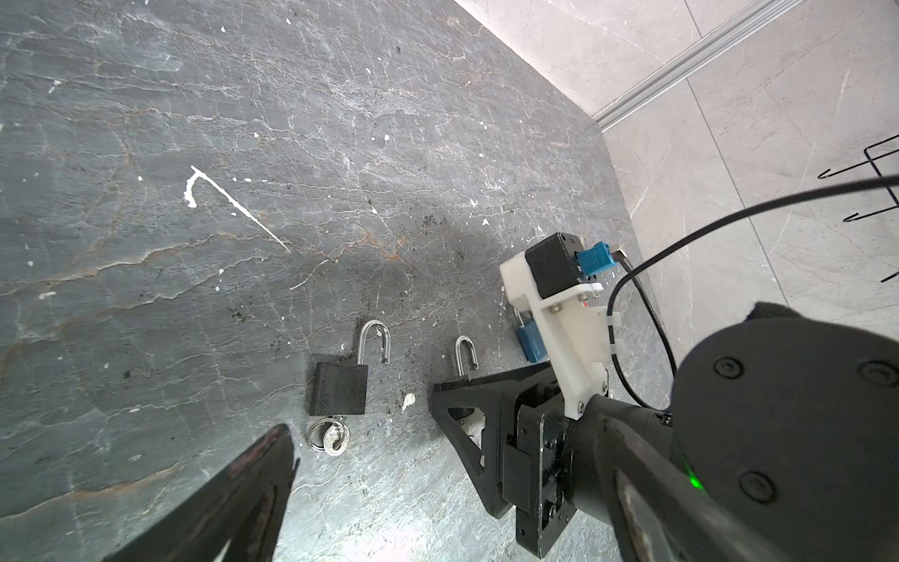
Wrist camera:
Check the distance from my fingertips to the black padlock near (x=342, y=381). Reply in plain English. Distance from the fingertips to the black padlock near (x=342, y=381): 0.12 m.
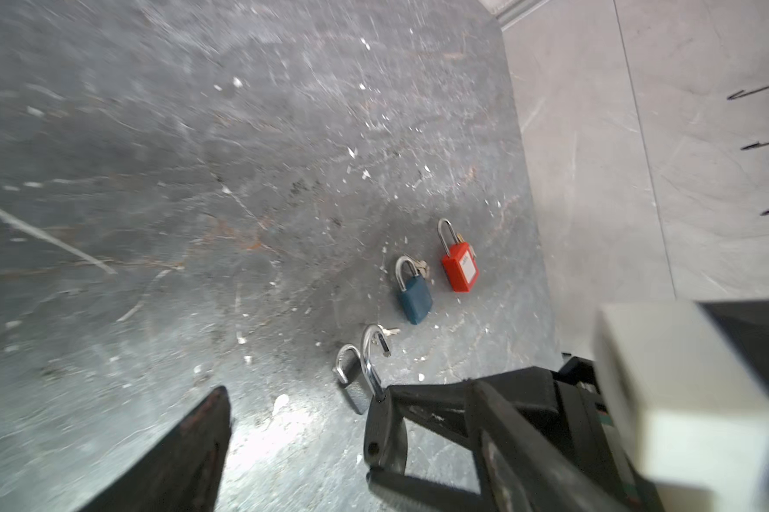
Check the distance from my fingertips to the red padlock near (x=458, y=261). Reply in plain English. Distance from the fingertips to the red padlock near (x=458, y=261): 0.28 m.
